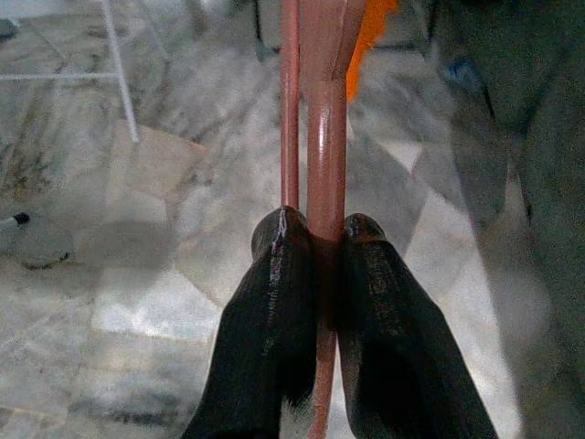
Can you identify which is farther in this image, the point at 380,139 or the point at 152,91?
the point at 152,91

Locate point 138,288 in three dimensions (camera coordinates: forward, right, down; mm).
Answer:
(860, -354, 165)

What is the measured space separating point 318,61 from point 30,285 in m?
1.039

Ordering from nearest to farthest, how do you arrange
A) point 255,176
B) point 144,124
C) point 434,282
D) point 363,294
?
point 363,294, point 434,282, point 255,176, point 144,124

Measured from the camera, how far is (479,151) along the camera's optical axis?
3.311ft

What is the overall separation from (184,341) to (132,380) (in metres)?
0.121

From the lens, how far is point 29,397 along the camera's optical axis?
2.473 ft

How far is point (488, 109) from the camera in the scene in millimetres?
1092

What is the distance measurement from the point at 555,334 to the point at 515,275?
13.5 cm

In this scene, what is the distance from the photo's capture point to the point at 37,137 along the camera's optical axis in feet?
3.798

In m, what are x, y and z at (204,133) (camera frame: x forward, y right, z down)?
(1.117, -0.261, -0.252)

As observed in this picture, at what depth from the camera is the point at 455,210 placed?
91.9 centimetres

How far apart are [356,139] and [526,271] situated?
54.2 centimetres

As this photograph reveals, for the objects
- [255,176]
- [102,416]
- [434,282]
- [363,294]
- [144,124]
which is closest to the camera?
[363,294]

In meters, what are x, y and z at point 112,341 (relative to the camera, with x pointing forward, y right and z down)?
(0.800, -0.385, 0.268)

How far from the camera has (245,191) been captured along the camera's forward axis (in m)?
0.985

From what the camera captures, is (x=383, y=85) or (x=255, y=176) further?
(x=383, y=85)

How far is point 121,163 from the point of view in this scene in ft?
3.516

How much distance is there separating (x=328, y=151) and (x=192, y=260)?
85.1cm

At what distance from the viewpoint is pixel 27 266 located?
2.986 feet

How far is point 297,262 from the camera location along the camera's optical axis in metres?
0.070

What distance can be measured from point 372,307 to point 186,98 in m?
1.274

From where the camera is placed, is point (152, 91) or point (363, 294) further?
point (152, 91)
